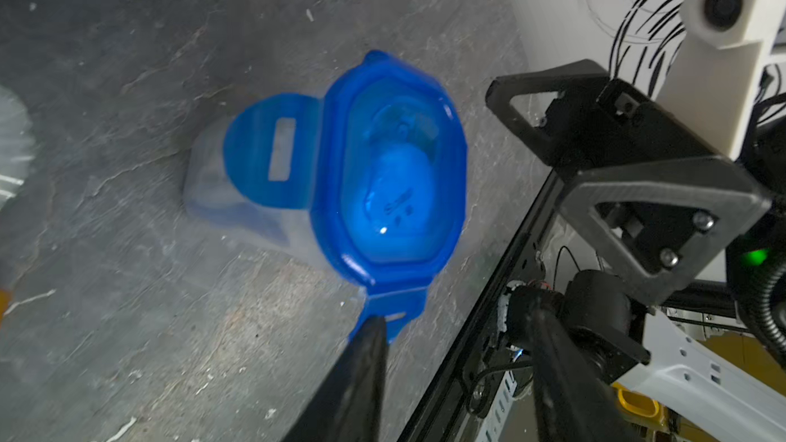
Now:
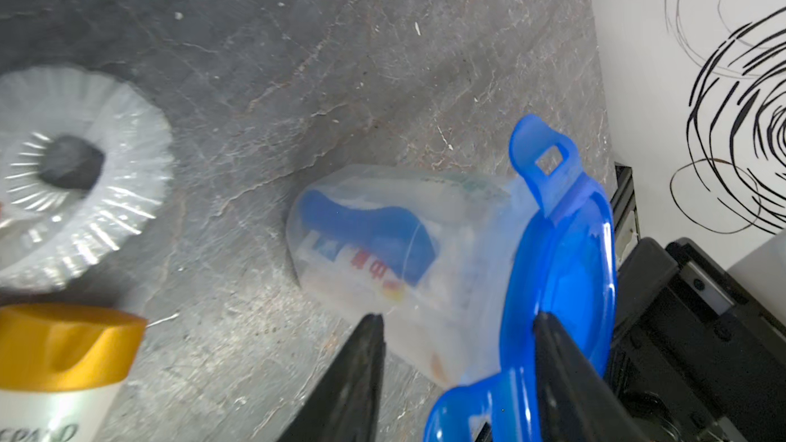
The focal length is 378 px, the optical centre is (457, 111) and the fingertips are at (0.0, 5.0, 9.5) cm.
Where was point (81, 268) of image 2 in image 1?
out of view
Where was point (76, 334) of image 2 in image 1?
out of view
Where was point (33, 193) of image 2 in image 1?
out of view
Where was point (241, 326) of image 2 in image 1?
[129, 301]
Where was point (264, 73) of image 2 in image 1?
[136, 59]
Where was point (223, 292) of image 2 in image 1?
[105, 269]
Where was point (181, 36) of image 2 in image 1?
[37, 25]
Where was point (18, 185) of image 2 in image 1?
out of view
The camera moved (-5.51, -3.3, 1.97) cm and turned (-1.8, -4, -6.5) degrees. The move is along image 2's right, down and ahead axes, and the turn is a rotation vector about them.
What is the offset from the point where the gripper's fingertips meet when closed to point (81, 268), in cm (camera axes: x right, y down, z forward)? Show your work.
Same point in image 1: out of view, so can't triangulate
Estimated depth ≈ 13.7 cm
Right of the camera ≈ -13.7 cm
Down from the camera ≈ 5.3 cm
From the fingertips = (right, down, depth) - fingertips = (-13.7, 5.3, 13.7) - (0.0, 5.0, 9.5) = (-13.7, 0.3, 4.2) cm
Would closing now pinch that exact spot? no
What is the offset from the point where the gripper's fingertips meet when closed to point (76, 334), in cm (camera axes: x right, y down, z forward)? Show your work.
Same point in image 1: out of view, so can't triangulate
Estimated depth ≈ 12.8 cm
Right of the camera ≈ -13.0 cm
Down from the camera ≈ 7.1 cm
From the fingertips = (right, down, depth) - fingertips = (-13.0, 7.1, 12.8) - (0.0, 5.0, 9.5) = (-13.0, 2.1, 3.3) cm
Would closing now pinch that exact spot? no
